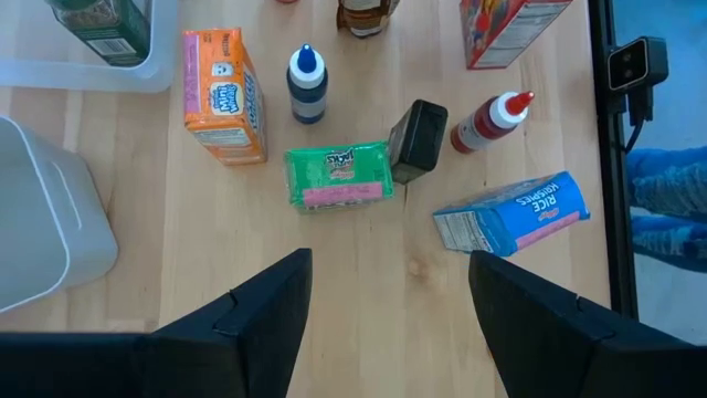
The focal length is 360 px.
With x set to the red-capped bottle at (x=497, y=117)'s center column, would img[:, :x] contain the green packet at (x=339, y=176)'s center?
yes

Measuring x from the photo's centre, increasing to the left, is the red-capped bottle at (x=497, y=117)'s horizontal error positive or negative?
negative

